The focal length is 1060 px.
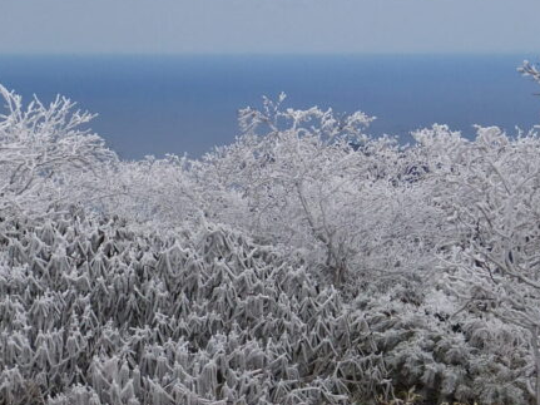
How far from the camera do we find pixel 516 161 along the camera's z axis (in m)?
7.04

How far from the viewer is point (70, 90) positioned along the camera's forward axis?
9933 millimetres

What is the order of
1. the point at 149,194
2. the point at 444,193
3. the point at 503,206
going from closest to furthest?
the point at 503,206 → the point at 444,193 → the point at 149,194

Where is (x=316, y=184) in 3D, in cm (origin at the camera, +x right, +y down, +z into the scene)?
(38, -14, 860)

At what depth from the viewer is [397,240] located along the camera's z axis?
881 cm

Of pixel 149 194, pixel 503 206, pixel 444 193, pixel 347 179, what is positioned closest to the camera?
pixel 503 206

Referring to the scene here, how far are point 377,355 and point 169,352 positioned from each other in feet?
4.79

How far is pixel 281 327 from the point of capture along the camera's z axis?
6.55 m

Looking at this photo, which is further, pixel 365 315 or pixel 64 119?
pixel 64 119

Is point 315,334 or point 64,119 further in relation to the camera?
point 64,119

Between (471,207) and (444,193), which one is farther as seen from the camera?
(444,193)

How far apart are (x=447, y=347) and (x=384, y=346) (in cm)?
43

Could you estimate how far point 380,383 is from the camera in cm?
640

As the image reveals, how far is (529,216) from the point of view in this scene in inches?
204

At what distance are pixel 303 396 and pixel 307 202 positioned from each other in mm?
3029

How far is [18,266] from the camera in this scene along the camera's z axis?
6.64 metres

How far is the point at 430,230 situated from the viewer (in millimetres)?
8899

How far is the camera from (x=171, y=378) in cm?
538

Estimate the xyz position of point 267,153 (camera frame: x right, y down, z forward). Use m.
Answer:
(-0.02, -0.43, 9.31)

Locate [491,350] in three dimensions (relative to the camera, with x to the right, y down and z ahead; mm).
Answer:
(1379, 920, 6554)

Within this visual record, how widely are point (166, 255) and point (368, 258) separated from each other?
6.90 ft

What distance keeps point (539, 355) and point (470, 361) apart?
177 centimetres

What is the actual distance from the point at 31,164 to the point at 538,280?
4.59m
